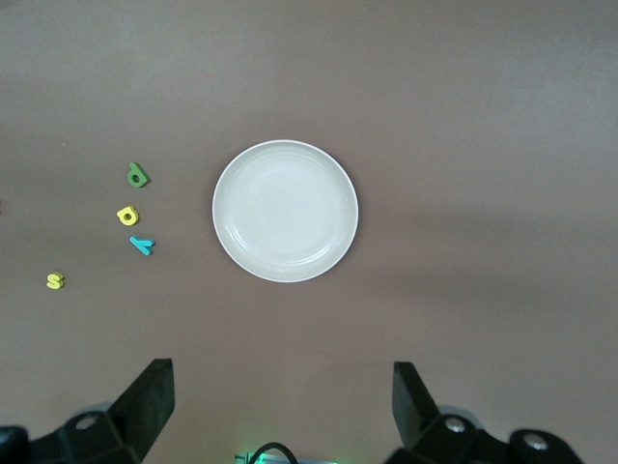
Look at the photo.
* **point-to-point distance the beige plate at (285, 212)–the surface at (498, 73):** 13 in.
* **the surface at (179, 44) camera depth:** 19 in.
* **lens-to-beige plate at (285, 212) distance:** 21 in.
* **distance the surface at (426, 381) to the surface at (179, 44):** 24 in.
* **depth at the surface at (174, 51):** 19 in.
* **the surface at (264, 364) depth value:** 24 in.
